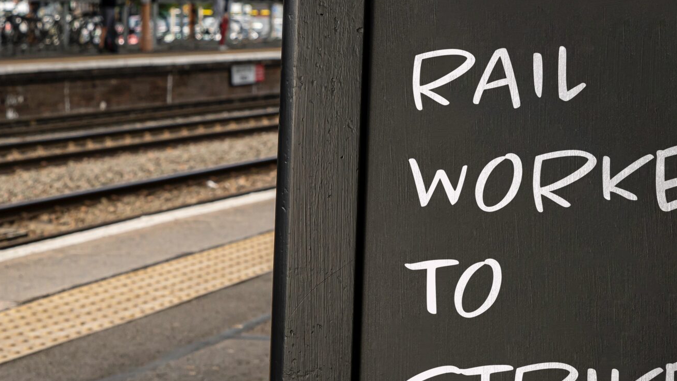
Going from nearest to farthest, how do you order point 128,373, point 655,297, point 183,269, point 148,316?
point 655,297, point 128,373, point 148,316, point 183,269

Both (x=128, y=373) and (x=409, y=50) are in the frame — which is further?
(x=128, y=373)

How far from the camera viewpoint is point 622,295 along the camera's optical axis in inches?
59.4

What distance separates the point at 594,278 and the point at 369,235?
0.25m

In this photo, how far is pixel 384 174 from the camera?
1539mm

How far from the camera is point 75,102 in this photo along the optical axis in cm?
2241

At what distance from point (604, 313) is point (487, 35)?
1.09 feet

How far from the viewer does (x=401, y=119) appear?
1.54 m

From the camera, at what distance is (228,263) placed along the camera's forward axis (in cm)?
861

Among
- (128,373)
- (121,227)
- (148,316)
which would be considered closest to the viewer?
(128,373)

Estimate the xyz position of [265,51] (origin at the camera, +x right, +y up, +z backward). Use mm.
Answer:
(-1777, 3380, -32928)

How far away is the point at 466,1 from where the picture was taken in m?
1.52

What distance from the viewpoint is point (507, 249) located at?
154 centimetres

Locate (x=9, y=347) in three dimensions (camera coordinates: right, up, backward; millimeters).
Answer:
(-1536, -732, -6230)

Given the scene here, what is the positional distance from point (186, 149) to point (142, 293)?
32.8 ft

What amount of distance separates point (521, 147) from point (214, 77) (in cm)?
2631

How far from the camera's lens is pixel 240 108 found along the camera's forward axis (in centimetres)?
2498

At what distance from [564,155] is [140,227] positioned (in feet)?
29.4

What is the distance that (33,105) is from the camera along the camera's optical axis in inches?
837

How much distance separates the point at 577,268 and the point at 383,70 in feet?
1.01

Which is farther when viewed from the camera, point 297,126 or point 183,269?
point 183,269

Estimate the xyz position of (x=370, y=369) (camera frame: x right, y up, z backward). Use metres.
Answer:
(0.04, -0.20, -1.55)

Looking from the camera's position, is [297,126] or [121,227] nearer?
[297,126]
